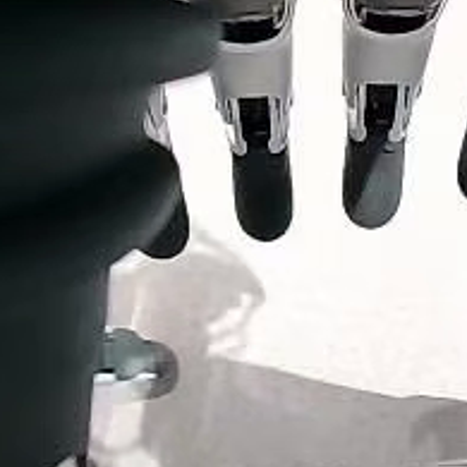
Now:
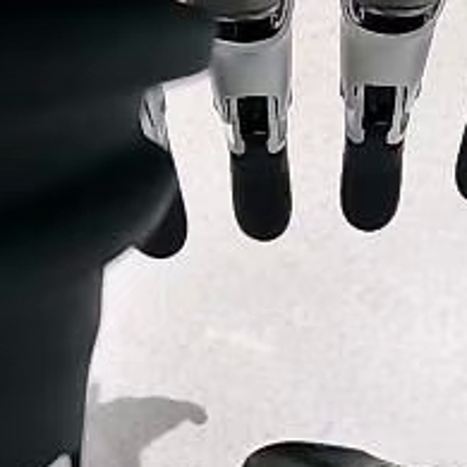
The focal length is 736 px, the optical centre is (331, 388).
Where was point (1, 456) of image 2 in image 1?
on the gripper
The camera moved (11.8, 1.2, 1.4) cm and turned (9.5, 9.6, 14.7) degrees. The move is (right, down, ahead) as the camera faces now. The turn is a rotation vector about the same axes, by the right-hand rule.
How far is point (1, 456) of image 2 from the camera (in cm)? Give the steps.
Match in image 1: it moves with the camera, so can't triangulate
Depth ≈ 6.0 cm
